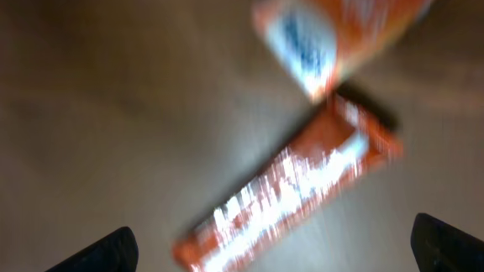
### The red-orange foil snack bar at x=342, y=143: still ahead of the fingertips after they advance 10 cm in the direction they face?
No

### State whether the red-orange foil snack bar at x=342, y=143 appears left or right of the gripper.
Right

